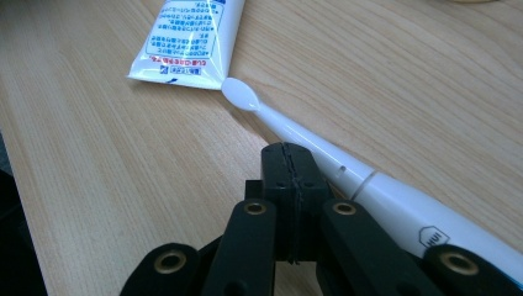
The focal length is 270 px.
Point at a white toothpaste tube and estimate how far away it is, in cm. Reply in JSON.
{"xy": [185, 52], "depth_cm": 14.8}
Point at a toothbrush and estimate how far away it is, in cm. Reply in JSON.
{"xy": [422, 225], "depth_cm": 7.2}
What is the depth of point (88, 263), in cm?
11.5
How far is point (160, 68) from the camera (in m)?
0.15
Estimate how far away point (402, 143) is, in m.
0.12
